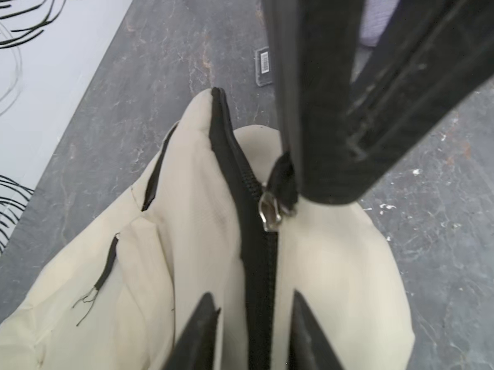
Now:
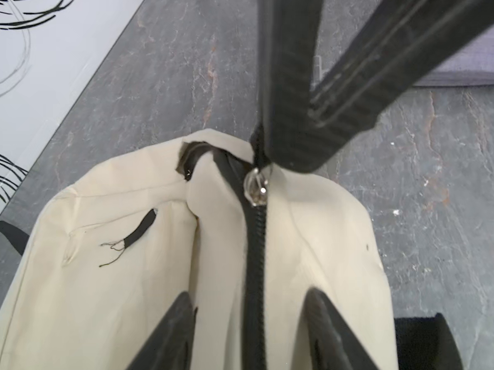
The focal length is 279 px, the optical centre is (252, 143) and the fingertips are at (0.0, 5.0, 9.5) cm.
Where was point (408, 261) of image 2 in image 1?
[435, 219]
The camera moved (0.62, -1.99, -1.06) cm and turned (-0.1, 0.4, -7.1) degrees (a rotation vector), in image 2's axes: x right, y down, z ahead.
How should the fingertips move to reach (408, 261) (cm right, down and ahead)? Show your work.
Match in image 1: (435, 219)
Lens distortion: small, but non-square pixels can throw off triangulation
Estimated depth ≈ 24.8 cm
Right of the camera ≈ 13.9 cm
Down from the camera ≈ 9.8 cm
From the fingertips = (right, down, depth) - fingertips = (13.9, 9.8, 24.8) - (0.0, 5.0, 9.5) = (13.9, 4.8, 15.3) cm
Between the fingers? no
